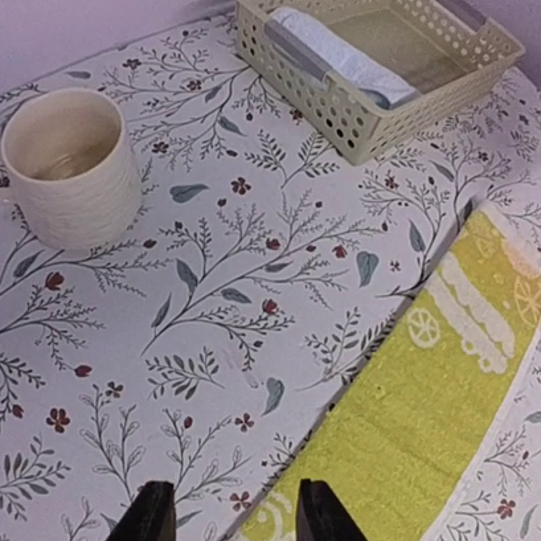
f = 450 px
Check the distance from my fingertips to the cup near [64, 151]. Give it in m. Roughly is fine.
0.32m

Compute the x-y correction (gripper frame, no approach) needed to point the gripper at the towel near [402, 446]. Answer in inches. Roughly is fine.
Right 5in / down 6in

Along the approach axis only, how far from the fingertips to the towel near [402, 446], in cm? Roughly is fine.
15cm

